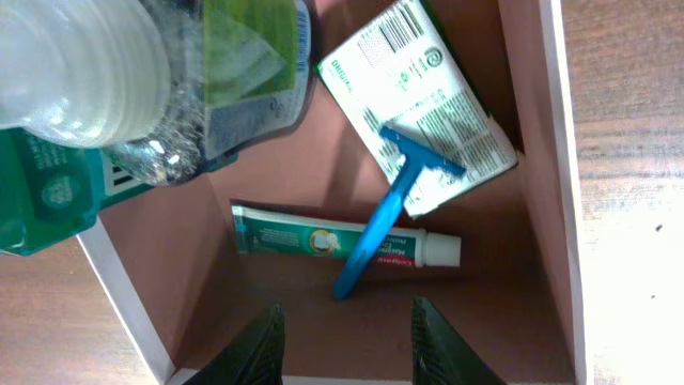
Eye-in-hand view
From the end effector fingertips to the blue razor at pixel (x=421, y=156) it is 8.6 cm.
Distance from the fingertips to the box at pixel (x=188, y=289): 14.2 cm.
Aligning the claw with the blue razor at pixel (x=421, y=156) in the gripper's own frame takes 3.6 cm right and 2.1 cm up.
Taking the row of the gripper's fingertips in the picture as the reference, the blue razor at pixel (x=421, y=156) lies above it.
